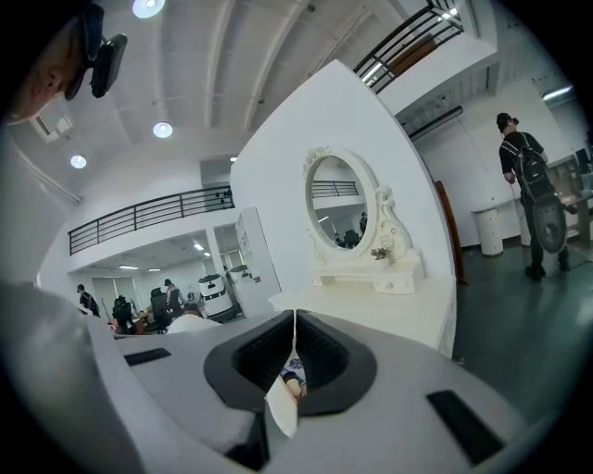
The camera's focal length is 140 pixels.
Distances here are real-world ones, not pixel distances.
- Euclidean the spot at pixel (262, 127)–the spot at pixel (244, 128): 4.86 m
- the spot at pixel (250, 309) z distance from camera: 1.82 m
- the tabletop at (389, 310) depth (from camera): 0.38 m
